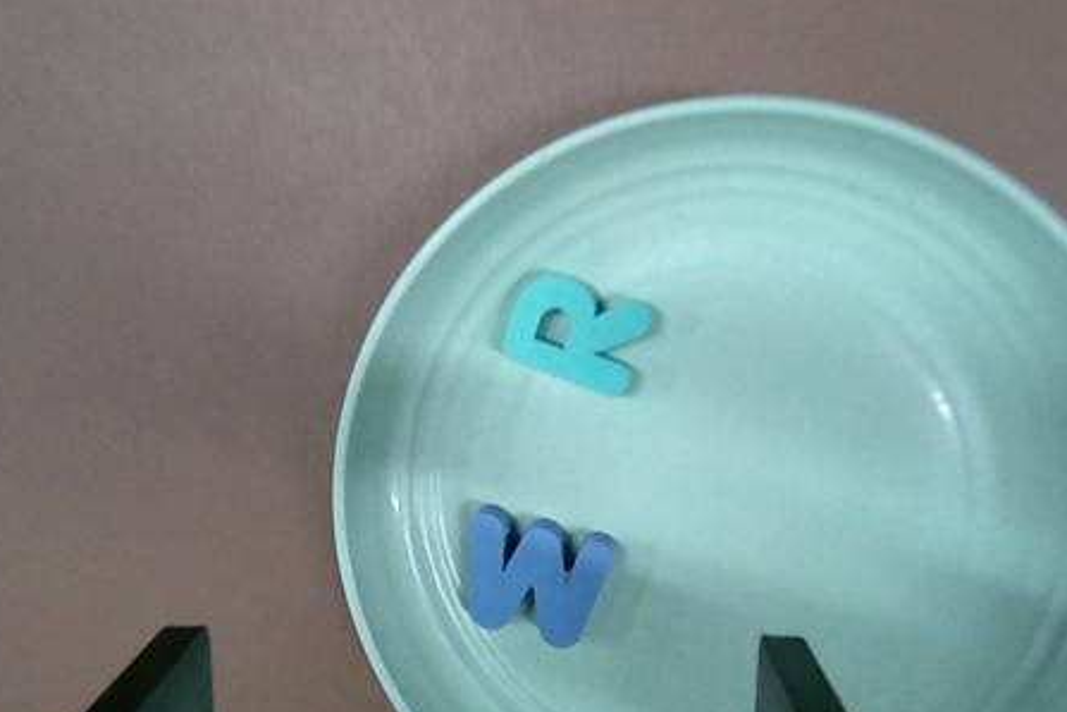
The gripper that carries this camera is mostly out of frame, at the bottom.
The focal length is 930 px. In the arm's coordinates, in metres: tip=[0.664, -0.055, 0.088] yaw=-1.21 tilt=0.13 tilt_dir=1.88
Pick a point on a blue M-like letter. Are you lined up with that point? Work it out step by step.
Blue M-like letter: pixel (533, 569)
Going straight down, the gripper lands at: (546, 542)
Gap right in the picture: about -0.004 m
Gap up in the picture: about -0.007 m
Picture right, in the arm's axes = (cos(yaw), sin(yaw)) = (cos(-1.21), sin(-1.21)) = (0.353, -0.936)
Picture up, in the arm's axes = (-sin(yaw), cos(yaw)) = (0.936, 0.353)
Move = gap right * picture right + gap up * picture up = -0.004 * (0.353, -0.936) + (-0.007) * (0.936, 0.353) = (-0.008, 0.001) m
Goal = tip + move = (0.664, -0.055) + (-0.008, 0.001) = (0.656, -0.054) m
Length of the move = sqrt((-0.008)^2 + 0.001^2) = 0.008 m
Lined up (within 0.02 m)? 0.008 < 0.02, so yes
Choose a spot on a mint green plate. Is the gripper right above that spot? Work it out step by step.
Mint green plate: pixel (889, 445)
Going straight down, the gripper lands at: (546, 542)
Gap right in the picture: about 0.088 m
Gap up in the picture: about 0.026 m
Picture right, in the arm's axes = (cos(yaw), sin(yaw)) = (cos(-1.21), sin(-1.21)) = (0.353, -0.936)
Picture up, in the arm's axes = (-sin(yaw), cos(yaw)) = (0.936, 0.353)
Move = gap right * picture right + gap up * picture up = 0.088 * (0.353, -0.936) + 0.026 * (0.936, 0.353) = (0.055, -0.073) m
Goal = tip + move = (0.664, -0.055) + (0.055, -0.073) = (0.719, -0.128) m
Length of the move = sqrt(0.055^2 + (-0.073)^2) = 0.091 m
Lined up (within 0.02 m)? 0.091 >= 0.02, so no
